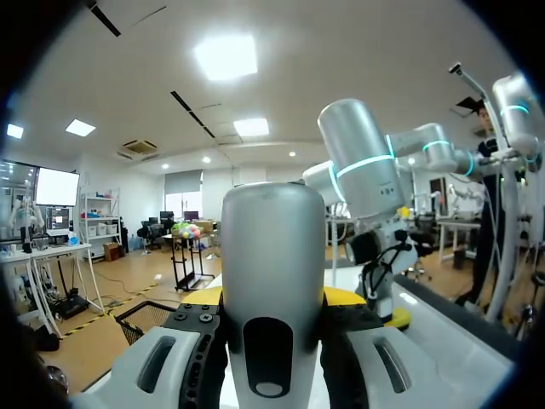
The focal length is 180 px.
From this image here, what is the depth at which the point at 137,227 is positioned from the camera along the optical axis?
13.675 feet

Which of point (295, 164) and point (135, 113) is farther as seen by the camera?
point (295, 164)

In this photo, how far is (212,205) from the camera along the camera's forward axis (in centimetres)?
488.6

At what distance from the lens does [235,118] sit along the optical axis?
9.251ft

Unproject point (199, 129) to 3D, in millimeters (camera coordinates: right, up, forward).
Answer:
(-1476, 1564, 2981)

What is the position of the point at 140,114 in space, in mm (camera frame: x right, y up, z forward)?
(-2148, 1521, 1938)

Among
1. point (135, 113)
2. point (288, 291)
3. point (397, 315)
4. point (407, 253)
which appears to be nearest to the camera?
point (288, 291)

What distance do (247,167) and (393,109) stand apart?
3959mm

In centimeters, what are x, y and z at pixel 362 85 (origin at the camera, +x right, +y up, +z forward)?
(117.0, 171.1, 182.3)

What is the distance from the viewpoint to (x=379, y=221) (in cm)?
23.2

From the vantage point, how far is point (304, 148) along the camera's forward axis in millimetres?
4295

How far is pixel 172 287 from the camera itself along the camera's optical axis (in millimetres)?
2051

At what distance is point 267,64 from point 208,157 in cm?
329.3

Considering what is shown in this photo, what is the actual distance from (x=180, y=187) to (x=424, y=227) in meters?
6.092

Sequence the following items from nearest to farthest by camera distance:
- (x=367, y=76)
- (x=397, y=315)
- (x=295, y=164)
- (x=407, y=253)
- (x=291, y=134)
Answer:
(x=407, y=253) < (x=397, y=315) < (x=367, y=76) < (x=291, y=134) < (x=295, y=164)

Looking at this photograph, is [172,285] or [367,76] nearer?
[367,76]

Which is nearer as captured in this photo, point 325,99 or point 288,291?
point 288,291

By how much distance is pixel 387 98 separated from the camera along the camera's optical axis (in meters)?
1.979

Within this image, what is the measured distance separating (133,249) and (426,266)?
688.5 centimetres

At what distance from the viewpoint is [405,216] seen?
393.5 centimetres

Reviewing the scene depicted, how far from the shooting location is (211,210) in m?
4.875

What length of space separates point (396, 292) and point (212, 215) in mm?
4972

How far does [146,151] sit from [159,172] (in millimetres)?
1574
